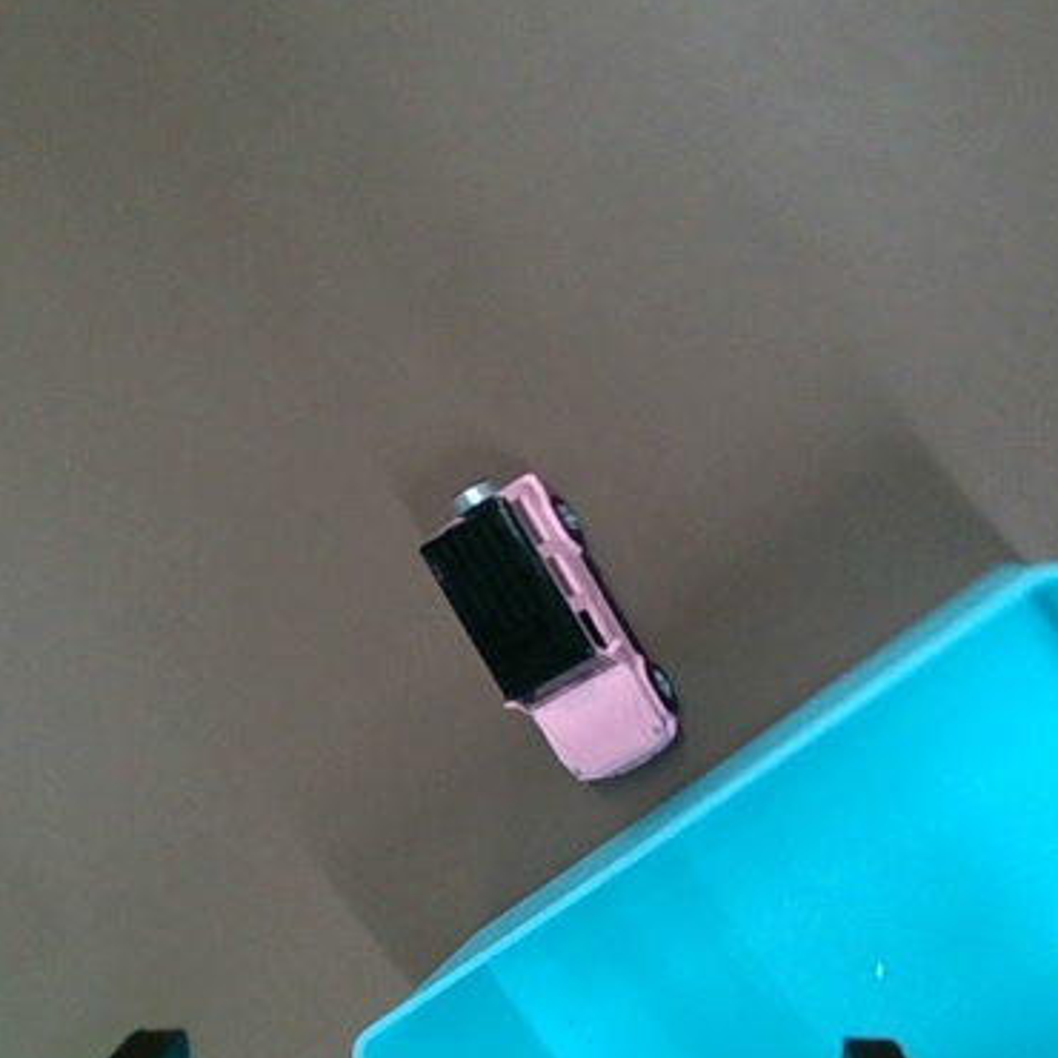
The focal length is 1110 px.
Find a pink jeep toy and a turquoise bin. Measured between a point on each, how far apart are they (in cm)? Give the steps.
Pink jeep toy: at (513, 567), depth ≈ 42.0 cm
Turquoise bin: at (996, 856), depth ≈ 44.8 cm
Offset across the image ≈ 22.5 cm
Depth offset = 44.8 - 42.0 = 2.8 cm
Straight-line distance = √(offset across the image² + depth offset²) = √(22.5² + 2.8²) = 22.7 cm
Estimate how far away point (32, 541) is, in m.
0.519
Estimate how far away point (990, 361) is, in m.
0.416
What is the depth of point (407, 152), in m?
0.447
